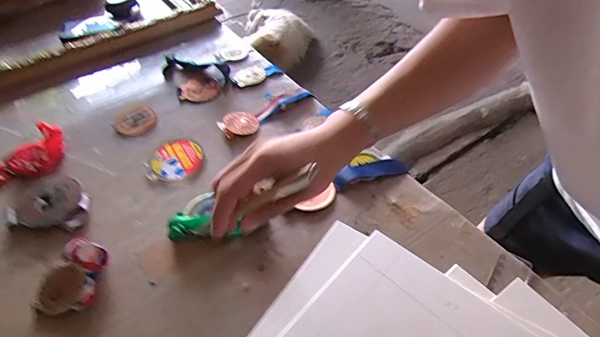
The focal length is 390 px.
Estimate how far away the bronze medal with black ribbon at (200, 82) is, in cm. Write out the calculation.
Edges: (162, 72), (230, 72)
Physical size ≈ 11.7 cm
Apparent size = 230 - 162 = 68 px
Depth = focal length * physical size / apparent size = 390 * 11.7 / 68 = 67.1 cm
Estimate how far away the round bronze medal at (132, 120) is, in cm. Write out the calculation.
Edges: (113, 120), (157, 120)
Physical size ≈ 6.6 cm
Apparent size = 157 - 113 = 44 px
Depth = focal length * physical size / apparent size = 390 * 6.6 / 44 = 58.5 cm
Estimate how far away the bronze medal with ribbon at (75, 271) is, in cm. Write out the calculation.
Edges: (84, 237), (51, 316)
Physical size ≈ 8.7 cm
Apparent size = sqrt((84 - 51)^2 + (316 - 237)^2) = 86 px
Depth = focal length * physical size / apparent size = 390 * 8.7 / 86 = 39.5 cm
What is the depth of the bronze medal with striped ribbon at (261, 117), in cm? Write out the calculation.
Edges: (223, 132), (305, 90)
Physical size ≈ 14.1 cm
Apparent size = sqrt((305 - 223)^2 + (132 - 90)^2) = 92 px
Depth = focal length * physical size / apparent size = 390 * 14.1 / 92 = 59.8 cm
